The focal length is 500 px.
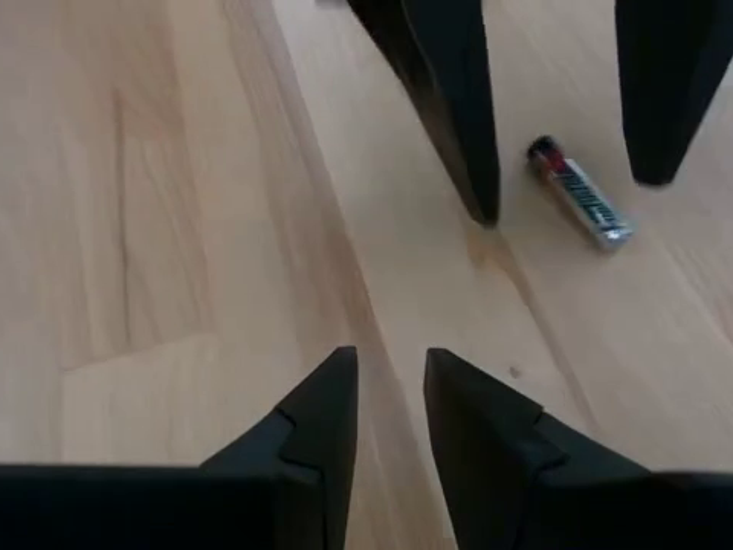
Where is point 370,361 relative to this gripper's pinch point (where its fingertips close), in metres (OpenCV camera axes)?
(-0.005, 0.004, 0.026)

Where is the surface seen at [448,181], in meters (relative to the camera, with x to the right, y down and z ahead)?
(0.027, -0.031, 0.163)

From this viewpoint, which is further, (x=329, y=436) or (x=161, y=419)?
(x=161, y=419)

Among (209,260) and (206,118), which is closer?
(209,260)

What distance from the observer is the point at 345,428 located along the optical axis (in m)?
0.075

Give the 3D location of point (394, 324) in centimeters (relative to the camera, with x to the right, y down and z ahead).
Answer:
(0.8, 1.4, 14.0)

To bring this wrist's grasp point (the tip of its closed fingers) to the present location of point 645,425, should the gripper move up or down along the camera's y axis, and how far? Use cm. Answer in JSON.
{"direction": "down", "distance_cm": 1.9}

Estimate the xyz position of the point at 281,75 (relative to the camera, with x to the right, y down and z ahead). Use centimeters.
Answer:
(-3.3, -7.6, 18.8)

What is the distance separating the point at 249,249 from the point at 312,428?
94mm

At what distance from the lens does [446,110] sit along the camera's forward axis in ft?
0.348

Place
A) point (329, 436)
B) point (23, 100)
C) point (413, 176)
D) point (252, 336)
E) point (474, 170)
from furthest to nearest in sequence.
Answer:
point (23, 100)
point (413, 176)
point (252, 336)
point (474, 170)
point (329, 436)

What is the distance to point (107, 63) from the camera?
0.193 m

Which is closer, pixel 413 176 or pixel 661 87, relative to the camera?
pixel 661 87

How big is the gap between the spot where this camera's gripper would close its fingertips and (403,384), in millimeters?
25

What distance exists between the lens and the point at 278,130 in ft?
0.574

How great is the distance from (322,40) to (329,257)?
0.100 meters

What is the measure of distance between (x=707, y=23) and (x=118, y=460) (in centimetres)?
17.1

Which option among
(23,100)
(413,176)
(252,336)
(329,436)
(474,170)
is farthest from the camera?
(23,100)

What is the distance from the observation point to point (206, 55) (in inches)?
7.64

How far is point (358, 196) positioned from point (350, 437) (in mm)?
95

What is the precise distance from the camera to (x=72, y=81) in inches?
7.43

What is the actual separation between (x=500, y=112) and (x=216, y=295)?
11.6 cm

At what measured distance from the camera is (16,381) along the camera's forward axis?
134 millimetres

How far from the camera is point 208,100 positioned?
182mm

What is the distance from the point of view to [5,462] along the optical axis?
0.405 feet

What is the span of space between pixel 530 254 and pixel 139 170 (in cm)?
13.2

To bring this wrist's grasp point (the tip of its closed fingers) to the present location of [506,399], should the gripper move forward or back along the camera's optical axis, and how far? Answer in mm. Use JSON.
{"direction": "back", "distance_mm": 29}
